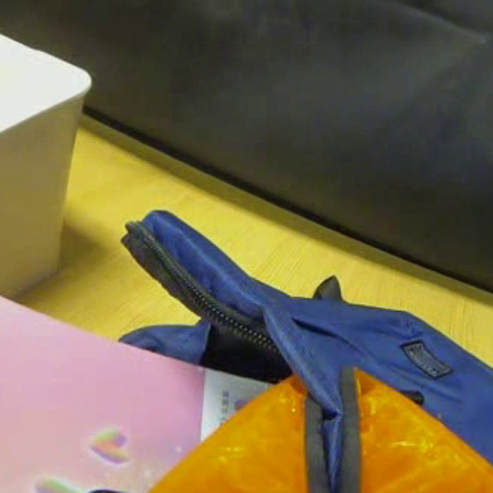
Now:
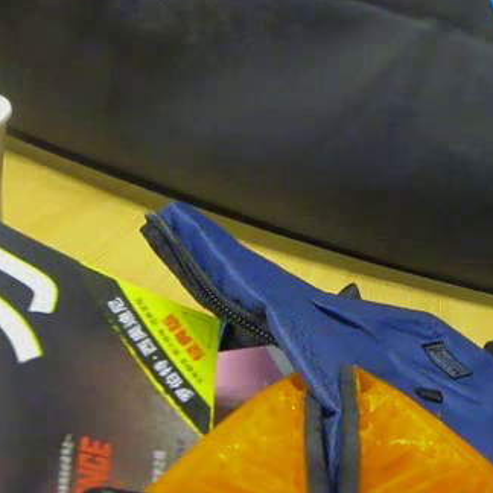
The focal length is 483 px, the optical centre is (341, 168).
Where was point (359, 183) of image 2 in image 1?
[405, 183]
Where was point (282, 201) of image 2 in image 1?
[329, 193]
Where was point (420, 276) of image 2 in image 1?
[454, 279]
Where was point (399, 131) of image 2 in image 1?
[448, 137]
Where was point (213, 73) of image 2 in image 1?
[278, 67]
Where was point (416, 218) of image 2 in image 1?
[454, 221]
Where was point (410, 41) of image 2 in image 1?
[467, 53]
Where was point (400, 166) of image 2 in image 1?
[446, 170]
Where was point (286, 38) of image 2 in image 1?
[351, 40]
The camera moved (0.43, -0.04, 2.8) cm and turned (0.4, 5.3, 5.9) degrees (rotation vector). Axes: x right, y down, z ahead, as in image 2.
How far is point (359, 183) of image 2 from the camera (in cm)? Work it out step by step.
In image 1: (405, 183)
Lens distortion: small
With the camera's turn undone = (405, 183) rotated by (-0.4, -5.3, -5.9) degrees = (361, 182)
Parallax in x = 361 - 359 = 2 px, too small to triangulate
Depth by eye ≈ 53.4 cm
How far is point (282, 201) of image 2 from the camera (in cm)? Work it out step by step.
In image 1: (329, 193)
Lens distortion: too large to triangulate
Depth by eye ≈ 56.2 cm
